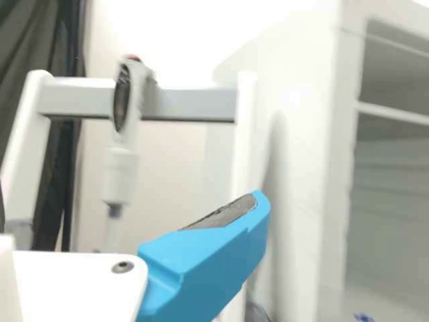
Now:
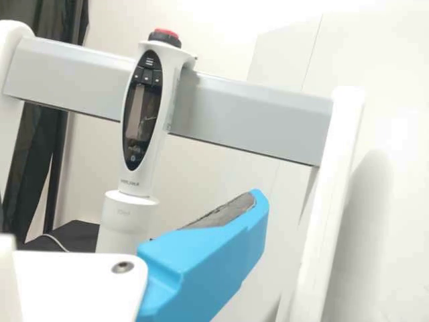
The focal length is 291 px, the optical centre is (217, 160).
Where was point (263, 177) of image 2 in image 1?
[226, 162]
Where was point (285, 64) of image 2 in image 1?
[229, 82]
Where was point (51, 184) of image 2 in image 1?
[63, 237]
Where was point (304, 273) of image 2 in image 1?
[235, 183]
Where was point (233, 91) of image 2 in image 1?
[179, 86]
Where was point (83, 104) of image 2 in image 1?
[88, 110]
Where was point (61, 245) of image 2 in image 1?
hidden
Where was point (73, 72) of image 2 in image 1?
[80, 93]
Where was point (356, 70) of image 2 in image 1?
[264, 69]
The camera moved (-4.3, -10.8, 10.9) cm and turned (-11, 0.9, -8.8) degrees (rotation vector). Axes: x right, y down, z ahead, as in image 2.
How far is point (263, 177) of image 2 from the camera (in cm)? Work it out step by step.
In image 1: (226, 162)
Lens distortion: small
Without the rotation = (226, 162) rotated by (11, -0.9, 8.8) degrees = (225, 107)
Disparity in y = 107 − 177 = -70 px
Pixels from centre = 107 − 160 = -53 px
Depth = (focal length × move down − pixels from centre × move ahead) / disparity = (291 × (-10.8) − (-53) × 10.9) / (-70) = (-3142.8 − (-577.7)) / (-70) = -2565.1 / (-70) = 36.6 cm
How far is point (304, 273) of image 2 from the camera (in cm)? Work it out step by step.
In image 1: (235, 183)
Lens distortion: small
Without the rotation = (235, 183) rotated by (11, -0.9, 8.8) degrees = (231, 129)
Disparity in y = 129 − 273 = -144 px
Pixels from centre = 129 − 160 = -31 px
Depth = (focal length × move down − pixels from centre × move ahead) / disparity = (291 × (-10.8) − (-31) × 10.9) / (-144) = (-3142.8 − (-337.9)) / (-144) = -2804.9 / (-144) = 19.5 cm
